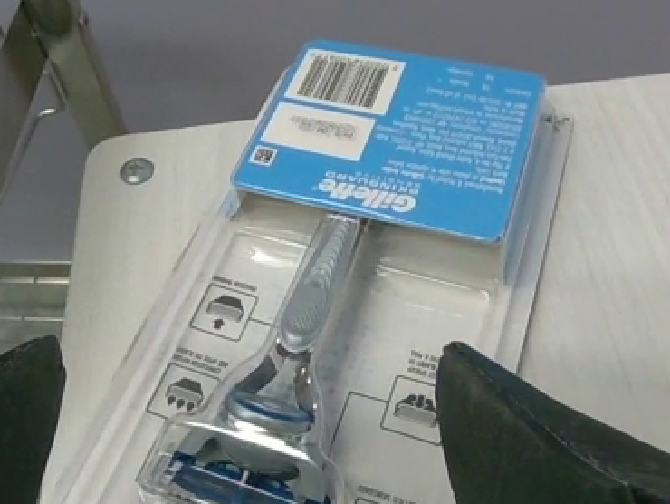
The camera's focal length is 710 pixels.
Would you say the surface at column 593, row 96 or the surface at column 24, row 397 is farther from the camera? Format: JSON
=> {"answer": "surface at column 593, row 96"}
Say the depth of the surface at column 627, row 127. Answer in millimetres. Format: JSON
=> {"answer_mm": 247}
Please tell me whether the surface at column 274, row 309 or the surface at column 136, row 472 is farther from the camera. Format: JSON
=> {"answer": "surface at column 274, row 309"}
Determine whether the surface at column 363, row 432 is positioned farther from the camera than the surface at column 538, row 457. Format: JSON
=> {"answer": true}
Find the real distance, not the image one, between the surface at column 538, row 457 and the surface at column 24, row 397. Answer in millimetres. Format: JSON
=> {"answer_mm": 87}
